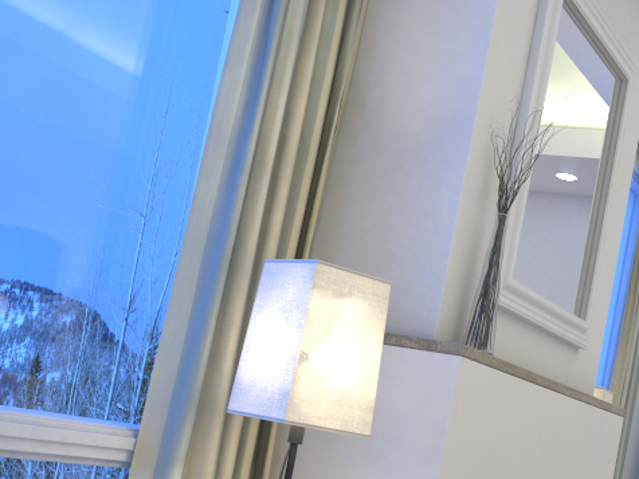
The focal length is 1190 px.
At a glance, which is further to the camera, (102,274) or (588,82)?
(588,82)

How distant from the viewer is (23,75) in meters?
2.25

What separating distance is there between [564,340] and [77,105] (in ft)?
5.75

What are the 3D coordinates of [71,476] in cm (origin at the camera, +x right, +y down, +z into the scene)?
(-48, 46, 235)

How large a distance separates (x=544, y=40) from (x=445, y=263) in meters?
0.70

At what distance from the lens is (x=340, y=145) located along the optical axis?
301 cm

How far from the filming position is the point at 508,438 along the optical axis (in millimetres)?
2961

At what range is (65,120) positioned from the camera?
7.70 ft

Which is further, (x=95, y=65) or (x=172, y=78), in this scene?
(x=172, y=78)

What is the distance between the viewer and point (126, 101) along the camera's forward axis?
8.18 ft

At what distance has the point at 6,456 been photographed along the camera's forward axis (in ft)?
7.20

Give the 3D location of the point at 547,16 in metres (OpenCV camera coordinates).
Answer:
(0.59, -0.57, 3.09)

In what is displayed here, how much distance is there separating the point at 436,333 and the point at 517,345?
0.54 meters

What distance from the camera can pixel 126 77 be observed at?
2488 mm

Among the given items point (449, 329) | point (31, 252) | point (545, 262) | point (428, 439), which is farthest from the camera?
point (545, 262)

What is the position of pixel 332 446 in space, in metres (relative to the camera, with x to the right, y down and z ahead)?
(0.03, 0.48, 2.76)

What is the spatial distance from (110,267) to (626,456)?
152 inches

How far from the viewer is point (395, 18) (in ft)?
9.89

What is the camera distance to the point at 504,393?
2907 mm

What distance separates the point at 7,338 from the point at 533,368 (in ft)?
5.34

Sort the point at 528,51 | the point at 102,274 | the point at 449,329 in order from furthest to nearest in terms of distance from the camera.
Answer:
the point at 528,51
the point at 449,329
the point at 102,274

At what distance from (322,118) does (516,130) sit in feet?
1.84

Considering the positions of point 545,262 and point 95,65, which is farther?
point 545,262
